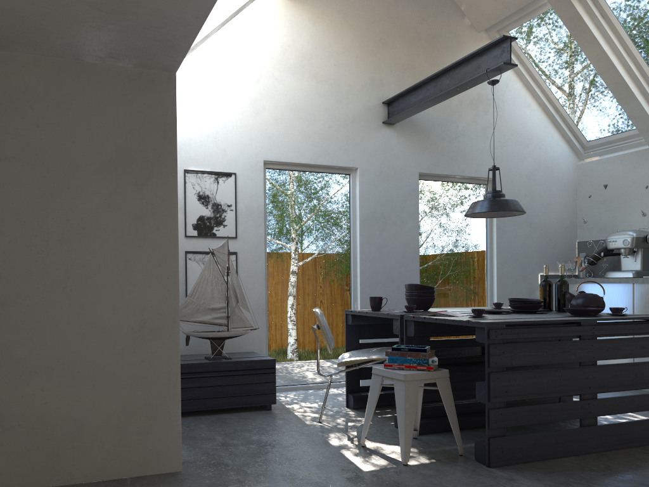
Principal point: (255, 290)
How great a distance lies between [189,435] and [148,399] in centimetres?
86

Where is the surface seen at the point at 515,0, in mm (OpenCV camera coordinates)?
(2508, -2772, 5293)

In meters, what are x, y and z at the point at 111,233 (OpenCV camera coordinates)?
(-0.74, -0.29, 2.84)

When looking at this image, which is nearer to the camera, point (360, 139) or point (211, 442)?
point (211, 442)

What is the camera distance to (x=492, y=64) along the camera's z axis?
4.16m

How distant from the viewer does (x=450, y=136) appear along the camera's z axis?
18.8ft

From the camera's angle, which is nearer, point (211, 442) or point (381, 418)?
point (211, 442)

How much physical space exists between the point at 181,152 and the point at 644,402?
3807mm

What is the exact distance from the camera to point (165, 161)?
2.93 meters

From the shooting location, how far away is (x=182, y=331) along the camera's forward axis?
4.79m

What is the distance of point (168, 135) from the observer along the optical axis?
2937mm

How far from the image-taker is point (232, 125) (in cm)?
493

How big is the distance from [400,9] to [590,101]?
87.8 inches

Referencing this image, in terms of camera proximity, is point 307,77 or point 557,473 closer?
point 557,473

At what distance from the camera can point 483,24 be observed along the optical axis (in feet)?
18.8

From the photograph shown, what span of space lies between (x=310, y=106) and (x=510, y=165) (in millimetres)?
2407

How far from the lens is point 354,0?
5338mm

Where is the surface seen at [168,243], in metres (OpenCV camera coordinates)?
(-0.46, -0.25, 2.94)

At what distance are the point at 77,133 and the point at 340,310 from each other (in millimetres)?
3291

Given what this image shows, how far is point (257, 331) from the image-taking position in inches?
198

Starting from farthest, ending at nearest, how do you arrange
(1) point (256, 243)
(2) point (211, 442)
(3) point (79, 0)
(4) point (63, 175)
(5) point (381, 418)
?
(1) point (256, 243) > (5) point (381, 418) > (2) point (211, 442) > (4) point (63, 175) > (3) point (79, 0)

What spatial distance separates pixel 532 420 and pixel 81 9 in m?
3.04

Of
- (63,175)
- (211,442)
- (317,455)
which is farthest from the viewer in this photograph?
(211,442)
